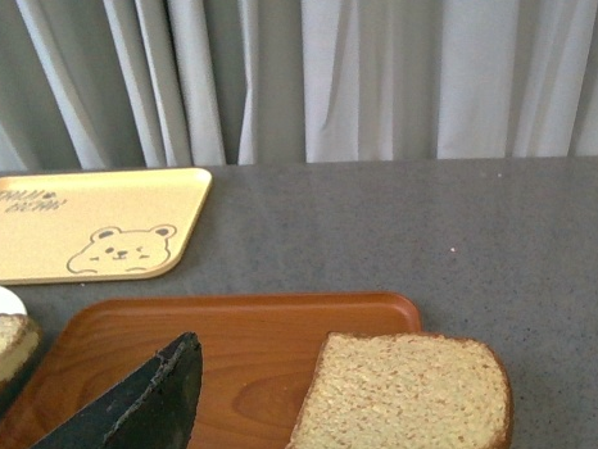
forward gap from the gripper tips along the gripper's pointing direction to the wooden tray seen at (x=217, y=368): 0.224 metres
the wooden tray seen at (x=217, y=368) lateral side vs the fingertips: Left
